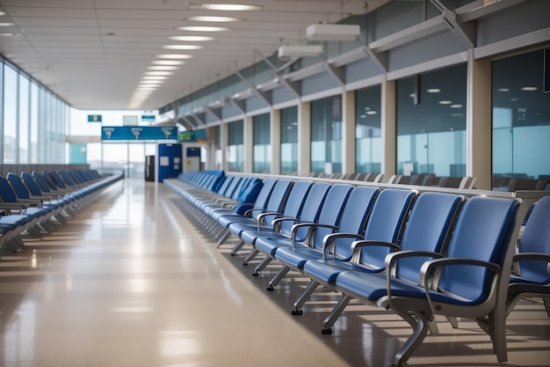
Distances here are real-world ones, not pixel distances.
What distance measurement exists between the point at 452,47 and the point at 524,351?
25.1 feet

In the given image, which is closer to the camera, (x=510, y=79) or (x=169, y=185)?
(x=510, y=79)

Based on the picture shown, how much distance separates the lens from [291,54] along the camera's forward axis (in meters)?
12.9

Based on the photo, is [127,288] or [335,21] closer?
[127,288]

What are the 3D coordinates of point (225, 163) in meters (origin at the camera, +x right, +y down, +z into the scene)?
(-1.96, -0.80, 27.92)

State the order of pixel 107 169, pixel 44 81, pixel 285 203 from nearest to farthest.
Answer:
pixel 285 203 → pixel 44 81 → pixel 107 169

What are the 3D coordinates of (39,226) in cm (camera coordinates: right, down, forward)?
(-345, 63, 1036)

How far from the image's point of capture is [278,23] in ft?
45.4

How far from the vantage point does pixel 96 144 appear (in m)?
40.8

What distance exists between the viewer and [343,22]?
1377 cm

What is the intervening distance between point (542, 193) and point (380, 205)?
103 cm

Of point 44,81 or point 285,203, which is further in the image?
point 44,81

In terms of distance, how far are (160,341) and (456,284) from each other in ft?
5.39

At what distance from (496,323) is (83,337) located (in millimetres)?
2258

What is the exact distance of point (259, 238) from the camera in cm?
582

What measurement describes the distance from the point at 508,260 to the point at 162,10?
408 inches

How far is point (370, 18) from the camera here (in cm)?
1311

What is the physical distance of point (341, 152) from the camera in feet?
51.9

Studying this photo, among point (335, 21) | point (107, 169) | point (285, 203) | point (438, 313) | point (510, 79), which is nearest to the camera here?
point (438, 313)

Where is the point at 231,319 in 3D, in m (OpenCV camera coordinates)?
(-0.28, 0.87, 4.52)

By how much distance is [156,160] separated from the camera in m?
34.3

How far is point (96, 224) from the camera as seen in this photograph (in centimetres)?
1145

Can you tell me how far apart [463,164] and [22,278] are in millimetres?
7093
